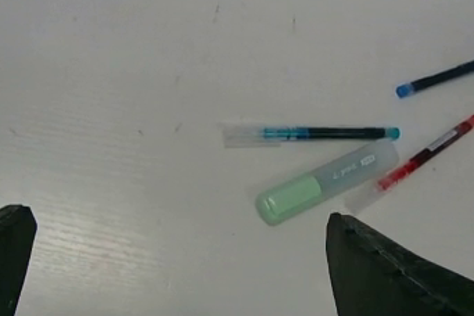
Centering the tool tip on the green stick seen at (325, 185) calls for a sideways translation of 97 mm to the right.
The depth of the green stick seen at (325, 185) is 397 mm.
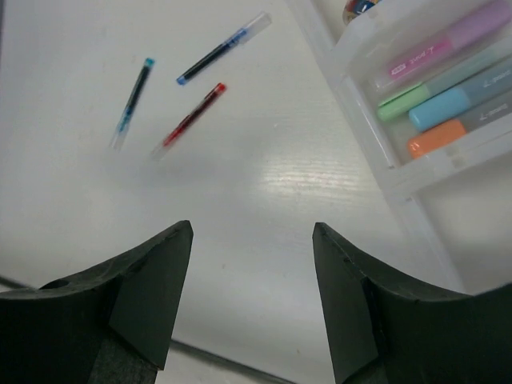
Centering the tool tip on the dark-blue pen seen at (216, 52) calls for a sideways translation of 55 mm to the left.
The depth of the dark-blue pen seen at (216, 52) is 392 mm.
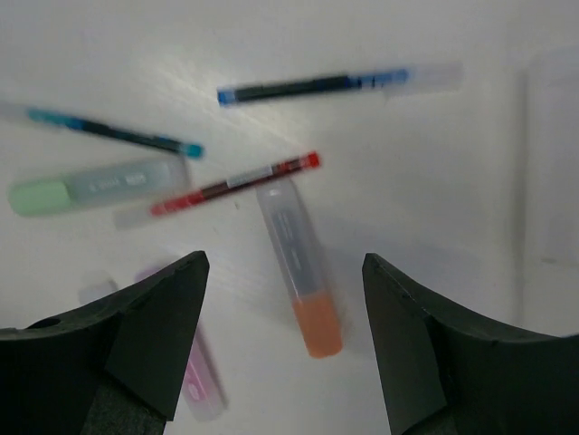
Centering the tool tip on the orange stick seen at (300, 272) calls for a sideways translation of 8 mm to the right.
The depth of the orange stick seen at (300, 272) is 236 mm.
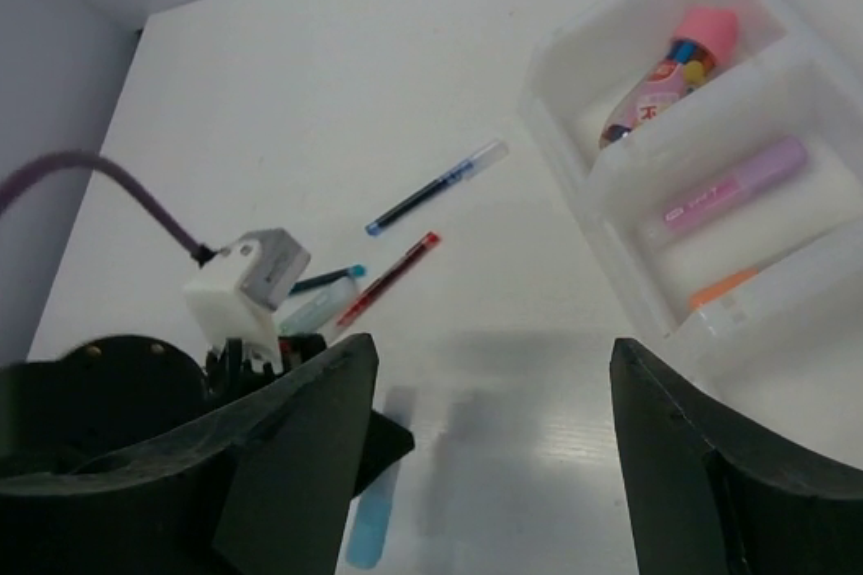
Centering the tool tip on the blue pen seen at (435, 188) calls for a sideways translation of 64 mm to the left.
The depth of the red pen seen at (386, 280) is 537 mm.
